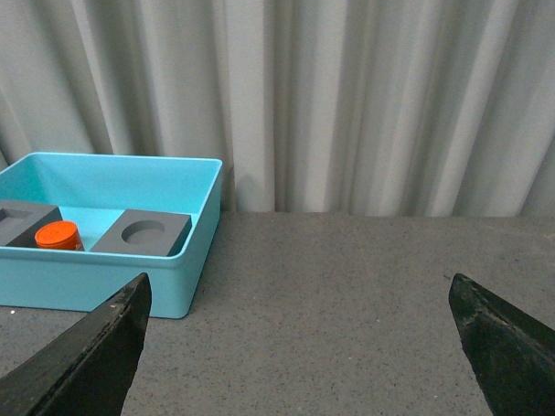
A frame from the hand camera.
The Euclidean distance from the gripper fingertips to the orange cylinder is 41.2 centimeters.
